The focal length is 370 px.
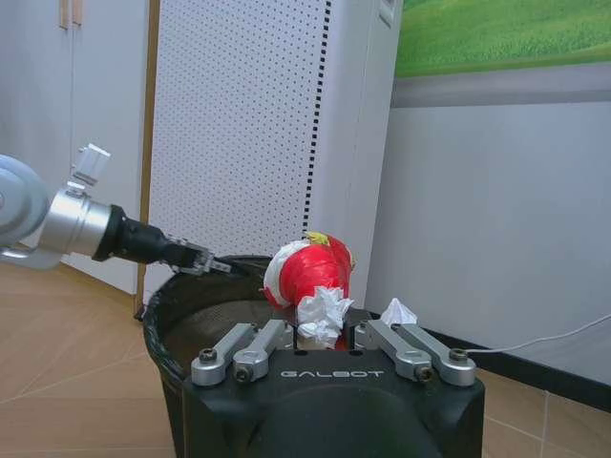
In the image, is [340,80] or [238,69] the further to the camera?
[238,69]

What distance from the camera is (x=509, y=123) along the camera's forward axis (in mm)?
924

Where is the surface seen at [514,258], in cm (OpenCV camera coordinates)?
(53.8, 6.5, 93.5)

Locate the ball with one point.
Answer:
(310,273)

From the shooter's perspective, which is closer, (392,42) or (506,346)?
(392,42)

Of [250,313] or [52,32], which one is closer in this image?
[250,313]

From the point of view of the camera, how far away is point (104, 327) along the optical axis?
1.006 m

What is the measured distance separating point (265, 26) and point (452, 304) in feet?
2.744

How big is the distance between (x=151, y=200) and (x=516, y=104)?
3.173 ft

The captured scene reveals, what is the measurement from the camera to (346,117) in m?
0.727

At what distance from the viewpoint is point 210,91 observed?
848 millimetres

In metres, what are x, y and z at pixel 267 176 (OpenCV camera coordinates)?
(-0.067, -0.113, 0.763)

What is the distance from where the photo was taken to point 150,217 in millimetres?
1016

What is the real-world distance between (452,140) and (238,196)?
1.970ft

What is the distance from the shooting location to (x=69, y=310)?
1.097 metres

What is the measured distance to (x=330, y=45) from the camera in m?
0.677

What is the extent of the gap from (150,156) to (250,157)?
0.381 metres

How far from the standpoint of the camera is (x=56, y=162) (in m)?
1.284
